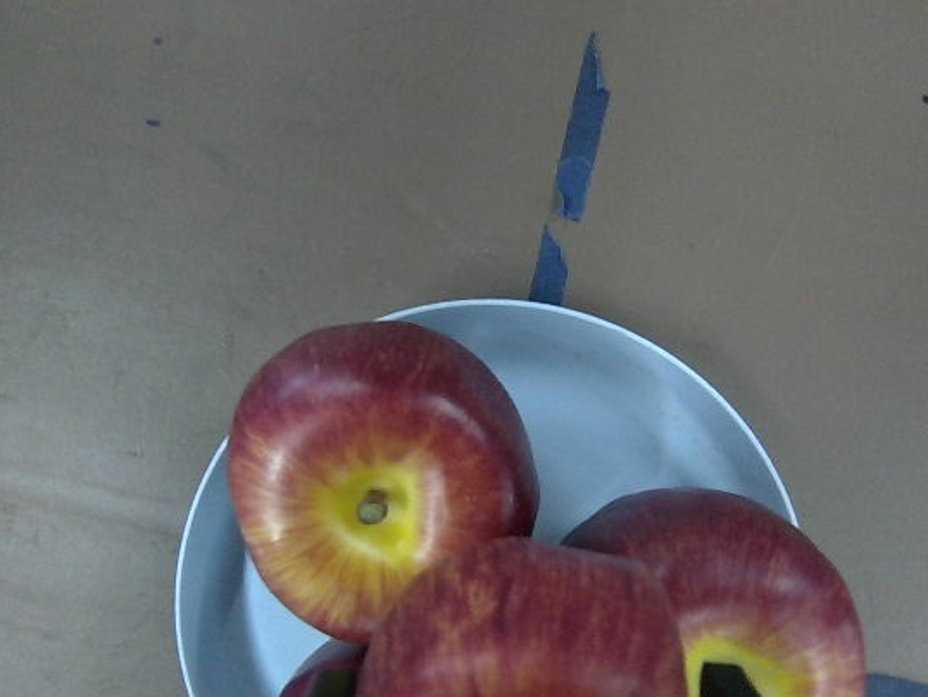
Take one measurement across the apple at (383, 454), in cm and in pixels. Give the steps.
Physical span ≈ 6.9 cm
Edge pixels: (247, 544), (497, 381)
Span in pixels = √((497 - 247)² + (544 - 381)²) = 298 px
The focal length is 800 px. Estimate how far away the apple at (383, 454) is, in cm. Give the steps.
Depth = focal length × physical span / span in pixels = 800 × 6.9 / 298 = 18.5 cm
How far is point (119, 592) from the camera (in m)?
0.256
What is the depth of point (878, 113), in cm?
23.0
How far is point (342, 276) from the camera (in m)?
0.242
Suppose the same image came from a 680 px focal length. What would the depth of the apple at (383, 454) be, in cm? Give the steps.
Depth = focal length × physical span / span in pixels = 680 × 6.9 / 298 = 15.7 cm
